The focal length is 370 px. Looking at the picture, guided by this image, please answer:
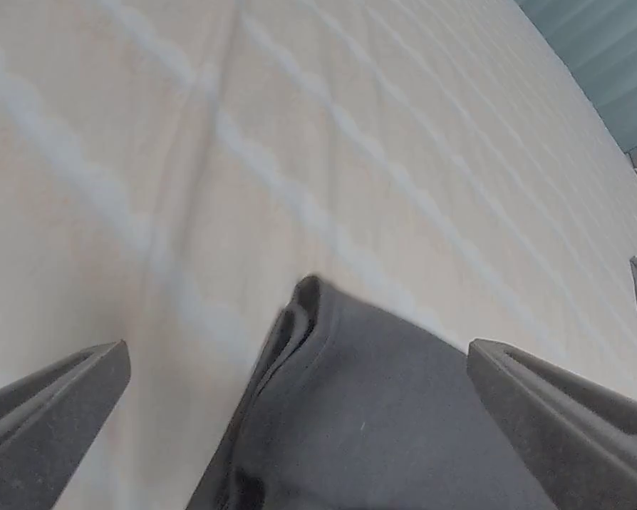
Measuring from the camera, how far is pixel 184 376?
5.47 inches

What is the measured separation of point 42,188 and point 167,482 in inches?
4.71

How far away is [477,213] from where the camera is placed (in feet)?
0.990

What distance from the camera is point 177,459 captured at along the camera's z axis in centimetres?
12.9

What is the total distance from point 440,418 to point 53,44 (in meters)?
0.279

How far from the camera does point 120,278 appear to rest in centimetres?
13.2

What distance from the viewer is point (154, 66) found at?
15.9 centimetres

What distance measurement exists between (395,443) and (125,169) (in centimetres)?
18.1

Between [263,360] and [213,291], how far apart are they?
0.120ft

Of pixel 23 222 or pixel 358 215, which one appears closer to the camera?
pixel 23 222

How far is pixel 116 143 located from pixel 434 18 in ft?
1.406

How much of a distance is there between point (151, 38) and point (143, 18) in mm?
15

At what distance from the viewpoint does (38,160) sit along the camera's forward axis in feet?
0.391

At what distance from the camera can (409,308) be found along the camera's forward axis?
222 mm

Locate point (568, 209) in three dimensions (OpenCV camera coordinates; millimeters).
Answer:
(345, -48, 457)

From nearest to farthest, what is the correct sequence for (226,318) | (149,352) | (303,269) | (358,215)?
(149,352) → (226,318) → (303,269) → (358,215)

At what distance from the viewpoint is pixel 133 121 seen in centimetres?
14.8

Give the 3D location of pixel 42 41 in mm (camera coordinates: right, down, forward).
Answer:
(-130, -94, 126)

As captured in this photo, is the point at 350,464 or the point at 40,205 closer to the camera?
the point at 40,205

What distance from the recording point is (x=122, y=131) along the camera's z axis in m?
0.143

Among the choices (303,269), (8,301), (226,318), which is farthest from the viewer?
(303,269)

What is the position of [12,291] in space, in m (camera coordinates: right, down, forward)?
(-0.105, 0.018, 0.106)

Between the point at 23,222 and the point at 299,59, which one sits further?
the point at 299,59
